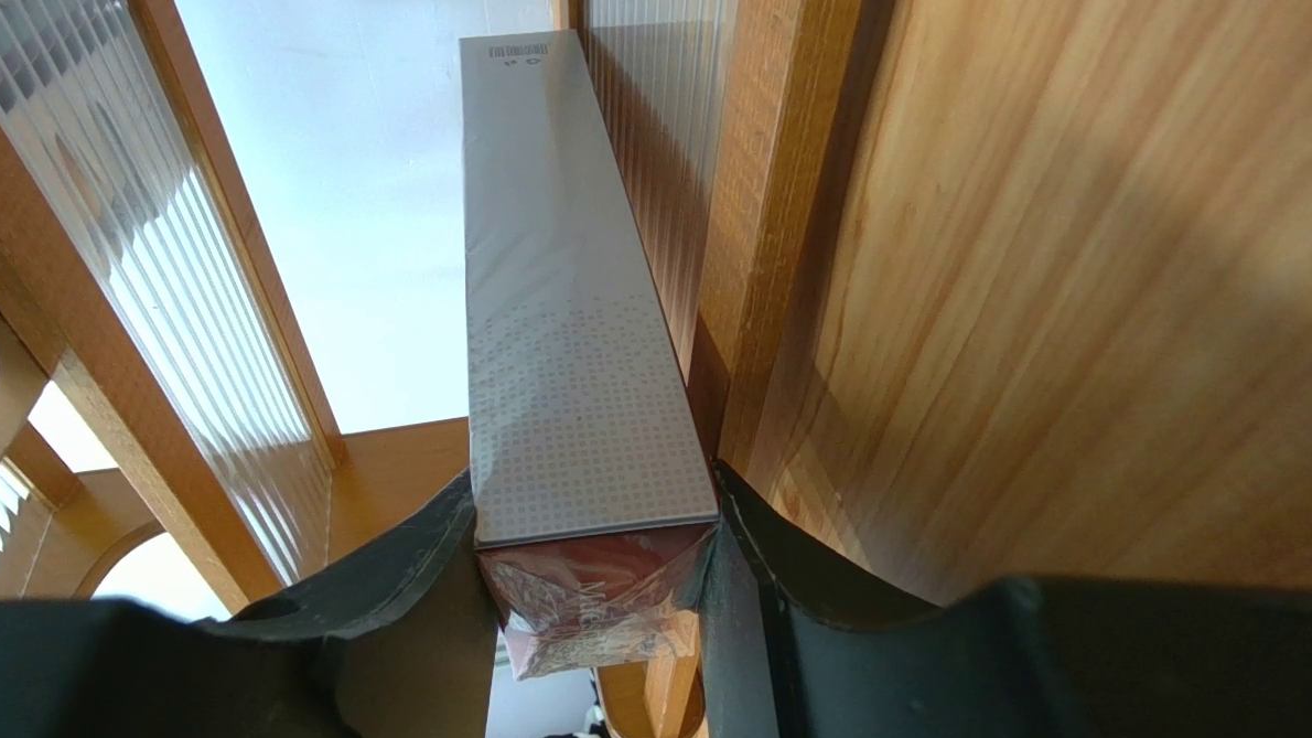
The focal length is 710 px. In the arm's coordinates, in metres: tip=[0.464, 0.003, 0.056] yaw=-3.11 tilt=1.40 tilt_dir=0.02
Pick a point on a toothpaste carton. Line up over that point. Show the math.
Toothpaste carton: at (572, 364)
Spot straight below the gripper: (787, 446)
Gap right in the picture: about -0.006 m
Gap up in the picture: about 0.028 m
Picture right, in the arm's axes = (cos(yaw), sin(yaw)) = (cos(-3.11), sin(-3.11)) = (-1.000, -0.032)
Picture up, in the arm's axes = (-sin(yaw), cos(yaw)) = (0.032, -1.000)
Move = gap right * picture right + gap up * picture up = -0.006 * (-1.000, -0.032) + 0.028 * (0.032, -1.000) = (0.007, -0.028) m
Target = tip + move = (0.464, 0.003) + (0.007, -0.028) = (0.471, -0.025) m
Length of the move = sqrt(0.007^2 + (-0.028)^2) = 0.029 m
Lined up already (within 0.02 m)? 0.029 >= 0.02, so no
